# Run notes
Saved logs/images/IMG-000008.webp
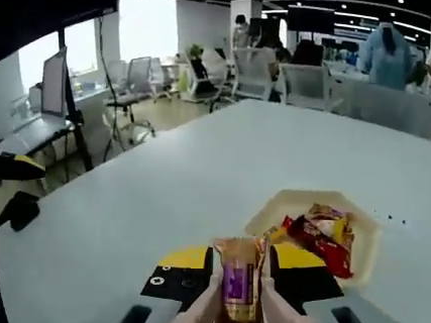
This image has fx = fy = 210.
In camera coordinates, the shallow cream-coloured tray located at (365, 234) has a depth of 10.6 inches.
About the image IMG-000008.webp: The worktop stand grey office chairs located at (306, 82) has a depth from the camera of 61.7 inches.
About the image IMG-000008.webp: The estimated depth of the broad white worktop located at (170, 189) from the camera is 17.7 inches.
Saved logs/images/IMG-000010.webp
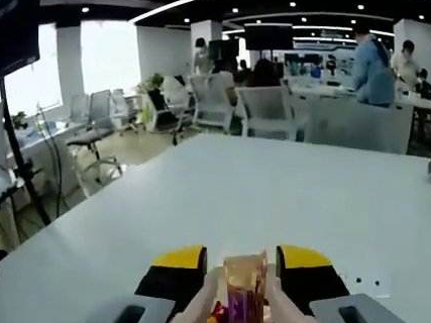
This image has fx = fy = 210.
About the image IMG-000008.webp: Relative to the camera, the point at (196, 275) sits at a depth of 3.1 inches.
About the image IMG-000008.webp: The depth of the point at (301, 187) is 16.6 inches.
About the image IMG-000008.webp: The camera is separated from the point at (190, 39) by 203.1 inches.
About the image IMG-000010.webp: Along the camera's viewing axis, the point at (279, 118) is 64.6 inches out.
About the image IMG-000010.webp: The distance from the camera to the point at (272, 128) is 66.3 inches.
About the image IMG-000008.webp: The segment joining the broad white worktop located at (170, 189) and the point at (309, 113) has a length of 26.8 inches.
